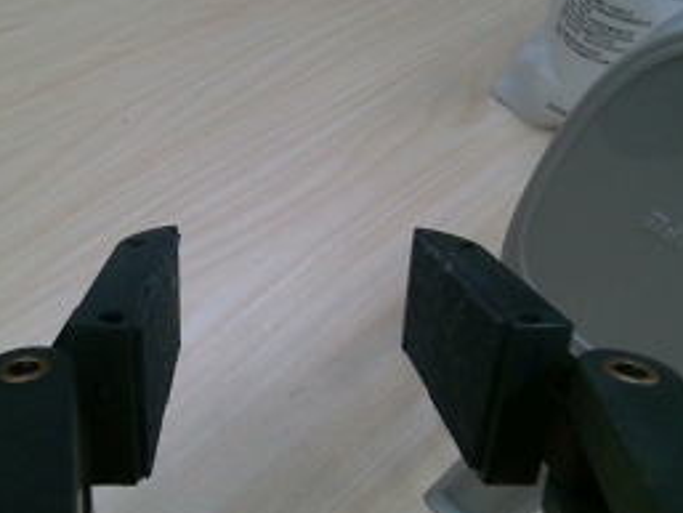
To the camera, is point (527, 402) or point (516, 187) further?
point (516, 187)

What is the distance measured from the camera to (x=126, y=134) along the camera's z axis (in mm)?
307

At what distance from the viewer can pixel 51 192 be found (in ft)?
0.89

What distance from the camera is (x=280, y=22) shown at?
399 mm

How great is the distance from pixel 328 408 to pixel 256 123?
17.4cm

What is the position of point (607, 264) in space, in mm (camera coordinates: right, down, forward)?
(51, 2, 122)

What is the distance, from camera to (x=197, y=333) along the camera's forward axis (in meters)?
0.24

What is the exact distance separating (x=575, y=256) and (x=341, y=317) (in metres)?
0.14

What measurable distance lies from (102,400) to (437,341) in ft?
0.18

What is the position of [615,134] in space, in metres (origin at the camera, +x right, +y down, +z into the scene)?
(0.046, -0.021, 0.107)

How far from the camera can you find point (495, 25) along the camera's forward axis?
435 mm

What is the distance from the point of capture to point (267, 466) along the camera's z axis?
0.21m

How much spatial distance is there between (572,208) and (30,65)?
1.093 feet

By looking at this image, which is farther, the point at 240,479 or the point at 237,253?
the point at 237,253

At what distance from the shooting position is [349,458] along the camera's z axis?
0.22 m

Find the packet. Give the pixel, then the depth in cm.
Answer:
(625, 9), 29.9 cm

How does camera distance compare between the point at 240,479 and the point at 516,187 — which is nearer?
the point at 240,479

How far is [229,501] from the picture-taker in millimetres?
200
